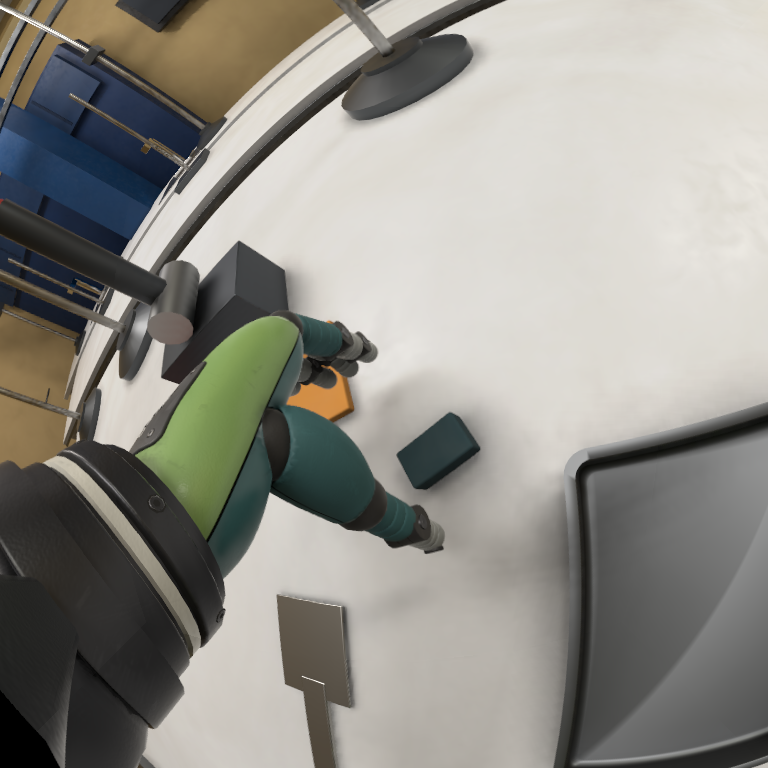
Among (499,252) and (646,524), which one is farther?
(499,252)

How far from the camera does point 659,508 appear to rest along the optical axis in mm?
148

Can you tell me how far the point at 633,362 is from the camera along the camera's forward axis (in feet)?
0.599

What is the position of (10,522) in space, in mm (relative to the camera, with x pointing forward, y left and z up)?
(29, 58, -21)

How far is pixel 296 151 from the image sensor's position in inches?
23.07

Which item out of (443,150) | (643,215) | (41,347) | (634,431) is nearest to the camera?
(634,431)

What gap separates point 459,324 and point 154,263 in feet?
4.591

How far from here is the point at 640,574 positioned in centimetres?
14.2

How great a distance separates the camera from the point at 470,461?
228 mm

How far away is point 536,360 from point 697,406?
0.114 m

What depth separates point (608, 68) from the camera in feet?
0.776

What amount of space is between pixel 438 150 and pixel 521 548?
40.4 centimetres

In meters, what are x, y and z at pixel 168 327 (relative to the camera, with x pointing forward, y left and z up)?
(0.338, 0.240, 0.063)

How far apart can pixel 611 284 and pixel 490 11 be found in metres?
0.758

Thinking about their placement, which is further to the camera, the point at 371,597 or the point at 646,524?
the point at 371,597

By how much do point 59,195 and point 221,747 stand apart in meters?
3.227

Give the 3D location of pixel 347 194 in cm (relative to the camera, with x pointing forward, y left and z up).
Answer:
(41.4, 4.8, 24.8)

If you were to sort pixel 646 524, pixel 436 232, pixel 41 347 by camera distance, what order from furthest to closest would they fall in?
pixel 41 347 > pixel 436 232 > pixel 646 524

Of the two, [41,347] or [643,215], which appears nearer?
[643,215]

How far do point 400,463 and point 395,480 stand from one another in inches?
0.53

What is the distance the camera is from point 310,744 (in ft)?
0.689

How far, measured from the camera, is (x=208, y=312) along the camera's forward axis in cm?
35.6

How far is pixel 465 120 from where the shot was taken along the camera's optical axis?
1.103 feet
